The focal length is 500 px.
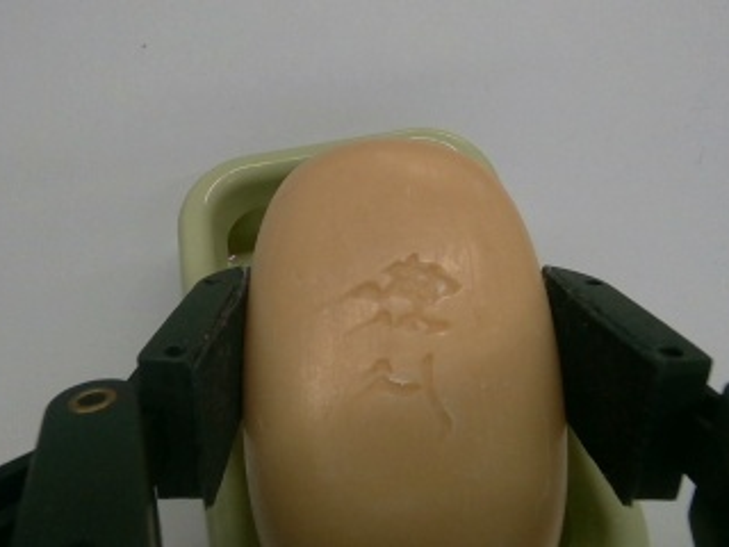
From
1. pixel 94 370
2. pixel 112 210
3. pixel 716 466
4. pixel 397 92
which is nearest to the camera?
pixel 716 466

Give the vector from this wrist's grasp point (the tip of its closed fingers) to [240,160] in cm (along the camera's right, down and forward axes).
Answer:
(-3.8, -3.8, 1.7)

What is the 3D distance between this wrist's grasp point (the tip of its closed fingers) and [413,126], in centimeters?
9.2

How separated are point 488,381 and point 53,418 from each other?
0.061 meters

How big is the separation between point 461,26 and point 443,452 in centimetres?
18.5

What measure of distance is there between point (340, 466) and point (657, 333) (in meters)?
0.050

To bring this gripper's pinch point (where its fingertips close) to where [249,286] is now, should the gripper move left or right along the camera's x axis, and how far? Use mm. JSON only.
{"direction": "left", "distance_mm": 26}

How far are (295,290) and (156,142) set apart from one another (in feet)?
0.397

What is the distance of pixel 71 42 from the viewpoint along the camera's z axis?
0.625 feet

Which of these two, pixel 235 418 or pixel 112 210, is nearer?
pixel 235 418

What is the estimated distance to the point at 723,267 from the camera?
16.2 cm

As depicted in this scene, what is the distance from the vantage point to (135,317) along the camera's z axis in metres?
0.145

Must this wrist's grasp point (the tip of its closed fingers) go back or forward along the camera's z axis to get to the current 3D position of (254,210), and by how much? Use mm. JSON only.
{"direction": "forward", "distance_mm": 23}

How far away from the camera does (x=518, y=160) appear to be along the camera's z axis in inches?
6.95

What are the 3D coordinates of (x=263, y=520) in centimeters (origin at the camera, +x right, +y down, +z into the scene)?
(-1.6, 3.9, 7.8)

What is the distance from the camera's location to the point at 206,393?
0.071 meters

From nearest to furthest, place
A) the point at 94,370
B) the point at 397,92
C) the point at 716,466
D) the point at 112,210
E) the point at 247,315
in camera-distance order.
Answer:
the point at 716,466 < the point at 247,315 < the point at 94,370 < the point at 112,210 < the point at 397,92

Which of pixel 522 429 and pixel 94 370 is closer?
pixel 522 429

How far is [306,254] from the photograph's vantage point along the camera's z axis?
83 mm

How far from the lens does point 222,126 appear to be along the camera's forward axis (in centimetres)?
17.7

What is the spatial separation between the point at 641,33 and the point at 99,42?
0.220 metres

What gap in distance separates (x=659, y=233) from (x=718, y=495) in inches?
4.77

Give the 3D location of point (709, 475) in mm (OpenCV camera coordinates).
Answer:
(46, 27, 67)

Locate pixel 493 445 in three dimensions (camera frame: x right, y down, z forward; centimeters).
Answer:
(1.9, 2.6, 7.4)

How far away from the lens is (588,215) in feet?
0.551

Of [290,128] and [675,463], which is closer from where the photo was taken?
[675,463]

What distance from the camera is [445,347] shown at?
0.077m
